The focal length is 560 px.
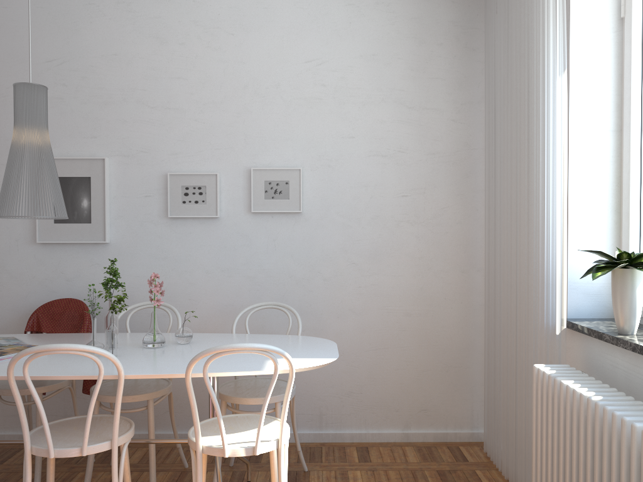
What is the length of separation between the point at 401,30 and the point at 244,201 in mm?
1441

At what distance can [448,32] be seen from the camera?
136 inches

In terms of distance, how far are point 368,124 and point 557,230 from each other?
60.0 inches

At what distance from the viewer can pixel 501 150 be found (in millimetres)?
2997

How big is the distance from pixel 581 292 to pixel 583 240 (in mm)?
224

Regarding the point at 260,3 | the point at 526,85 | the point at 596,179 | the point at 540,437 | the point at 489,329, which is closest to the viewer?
the point at 540,437

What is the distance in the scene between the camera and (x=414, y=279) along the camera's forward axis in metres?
3.49

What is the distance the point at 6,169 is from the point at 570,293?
2.49 metres

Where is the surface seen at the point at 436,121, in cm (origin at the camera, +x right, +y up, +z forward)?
(71, 80, 346)

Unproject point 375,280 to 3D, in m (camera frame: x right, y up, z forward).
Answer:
(0.34, -0.18, 3.48)

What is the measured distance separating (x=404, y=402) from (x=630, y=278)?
73.1 inches

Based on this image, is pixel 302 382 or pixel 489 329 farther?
pixel 302 382

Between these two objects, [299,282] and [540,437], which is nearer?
[540,437]

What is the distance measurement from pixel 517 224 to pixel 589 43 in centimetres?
87

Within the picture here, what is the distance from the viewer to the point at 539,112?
2.49 m

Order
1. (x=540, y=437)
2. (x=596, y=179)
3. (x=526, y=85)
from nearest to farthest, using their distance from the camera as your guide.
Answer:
(x=540, y=437) < (x=596, y=179) < (x=526, y=85)

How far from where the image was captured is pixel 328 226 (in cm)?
348

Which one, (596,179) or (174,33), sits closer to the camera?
(596,179)

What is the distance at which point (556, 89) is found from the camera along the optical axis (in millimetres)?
2321

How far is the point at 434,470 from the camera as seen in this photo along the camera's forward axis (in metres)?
3.07

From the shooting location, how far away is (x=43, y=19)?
11.3ft

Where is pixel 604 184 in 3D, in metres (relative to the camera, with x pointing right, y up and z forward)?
(1.21, 0.28, 2.38)

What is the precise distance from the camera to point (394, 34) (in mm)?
3451
